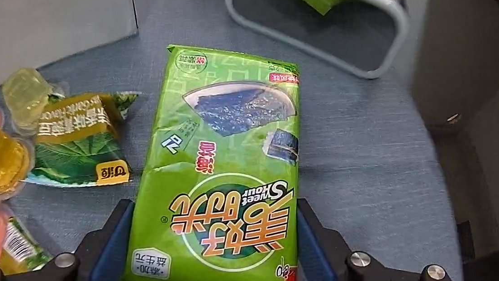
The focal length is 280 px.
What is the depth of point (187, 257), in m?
0.102
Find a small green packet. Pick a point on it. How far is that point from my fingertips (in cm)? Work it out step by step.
Where the fingertips would meet: pixel (213, 209), depth ≈ 12.9 cm
Small green packet: pixel (211, 249), depth ≈ 10.4 cm
Forward = object depth − fingertip depth = 10.4 − 12.9 = -2.5 cm
Right of the fingertips ≈ -0.1 cm
Down from the fingertips ≈ 1.0 cm
Total distance = √(forward² + right² + down²) = √((-2.5)² + (-0.1)² + 1.0²) = 2.7 cm
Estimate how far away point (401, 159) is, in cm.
15.5
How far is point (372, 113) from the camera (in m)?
0.174
